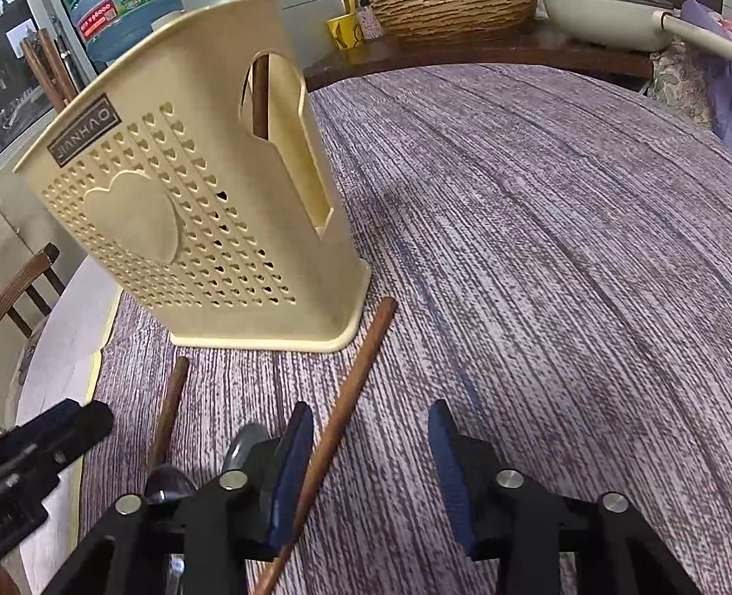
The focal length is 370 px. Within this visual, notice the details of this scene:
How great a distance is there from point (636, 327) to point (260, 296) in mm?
172

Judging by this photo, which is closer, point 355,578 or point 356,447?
point 355,578

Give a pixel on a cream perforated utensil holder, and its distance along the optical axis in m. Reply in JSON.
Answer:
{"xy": [204, 219], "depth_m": 0.121}

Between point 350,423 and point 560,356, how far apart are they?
0.311ft

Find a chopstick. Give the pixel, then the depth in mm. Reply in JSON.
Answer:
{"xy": [346, 409], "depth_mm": 149}

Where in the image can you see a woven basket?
[452, 6]

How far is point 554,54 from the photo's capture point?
1.545 ft

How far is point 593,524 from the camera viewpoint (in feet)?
0.19

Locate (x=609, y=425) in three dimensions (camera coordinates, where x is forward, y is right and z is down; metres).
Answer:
(0.112, 0.095, 0.049)

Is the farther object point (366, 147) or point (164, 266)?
point (366, 147)

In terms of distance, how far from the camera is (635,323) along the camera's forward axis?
13.6 cm

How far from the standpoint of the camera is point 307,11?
74.8 centimetres

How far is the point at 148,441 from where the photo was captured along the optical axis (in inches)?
6.60

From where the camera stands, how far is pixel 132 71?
7.3 cm

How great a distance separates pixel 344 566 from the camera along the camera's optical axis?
107 millimetres

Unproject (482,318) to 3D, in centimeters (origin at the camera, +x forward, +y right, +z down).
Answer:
(16.4, 5.4, 0.9)

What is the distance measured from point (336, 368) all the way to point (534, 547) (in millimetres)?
126

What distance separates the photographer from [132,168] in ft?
0.34

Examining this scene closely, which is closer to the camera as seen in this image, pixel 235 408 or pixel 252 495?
pixel 252 495

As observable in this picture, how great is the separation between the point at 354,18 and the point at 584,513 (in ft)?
3.63
